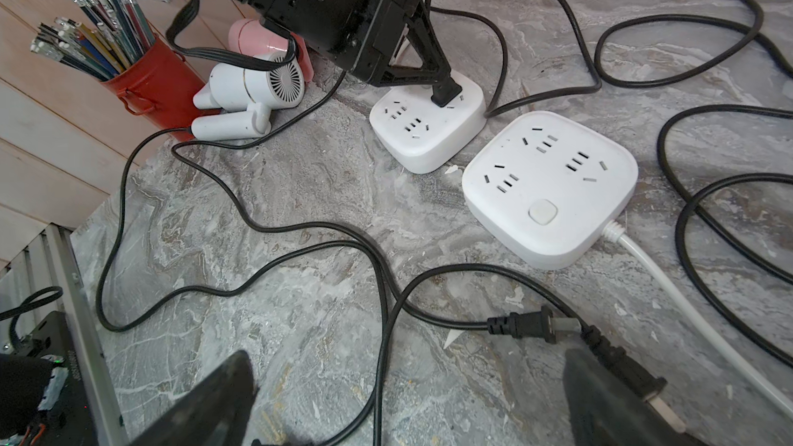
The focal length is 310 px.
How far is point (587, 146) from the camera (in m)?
0.225
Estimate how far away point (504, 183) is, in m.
0.232
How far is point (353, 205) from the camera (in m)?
0.311
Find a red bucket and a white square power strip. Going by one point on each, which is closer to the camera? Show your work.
Red bucket: pixel (155, 87), depth ≈ 42.5 cm
White square power strip: pixel (551, 178), depth ≈ 22.1 cm
Comparison: 22.1 < 42.5
Closer to the camera: white square power strip
